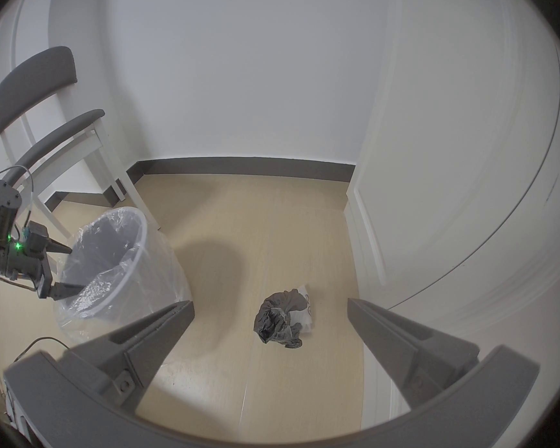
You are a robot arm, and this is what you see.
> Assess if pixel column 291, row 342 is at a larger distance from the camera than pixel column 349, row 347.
no
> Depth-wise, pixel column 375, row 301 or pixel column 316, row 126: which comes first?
pixel column 375, row 301
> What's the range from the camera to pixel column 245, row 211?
about 607 millimetres
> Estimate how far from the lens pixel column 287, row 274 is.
about 453 millimetres
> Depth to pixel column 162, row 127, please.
about 585 millimetres
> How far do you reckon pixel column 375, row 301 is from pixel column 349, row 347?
about 139 millimetres
